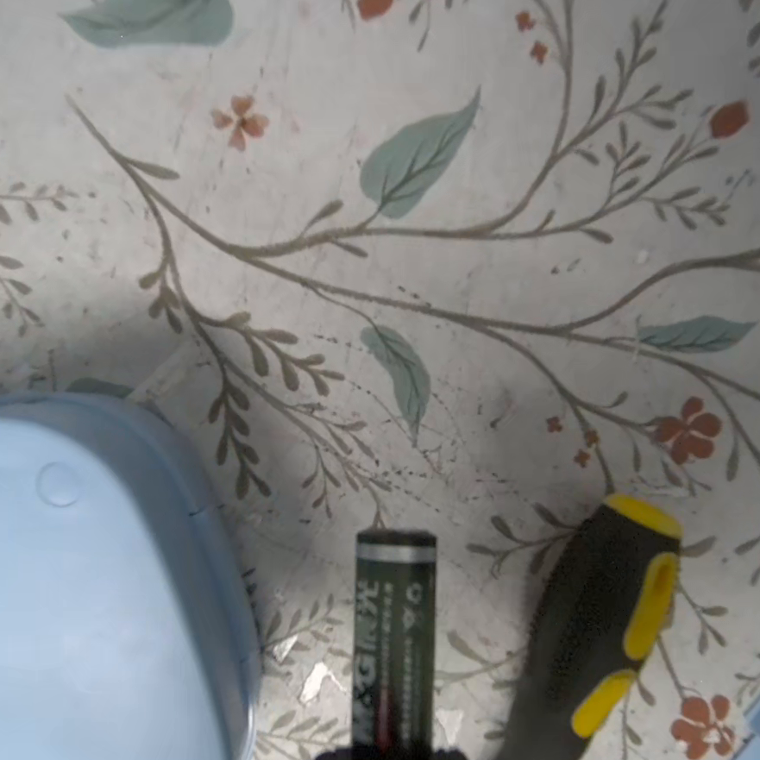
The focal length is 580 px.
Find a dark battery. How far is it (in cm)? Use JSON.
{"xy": [393, 644], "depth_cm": 9.2}
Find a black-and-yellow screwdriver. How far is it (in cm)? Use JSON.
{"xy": [589, 662], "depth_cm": 12.6}
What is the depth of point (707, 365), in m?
0.144
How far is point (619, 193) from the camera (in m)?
0.137
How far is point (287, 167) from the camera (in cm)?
12.9
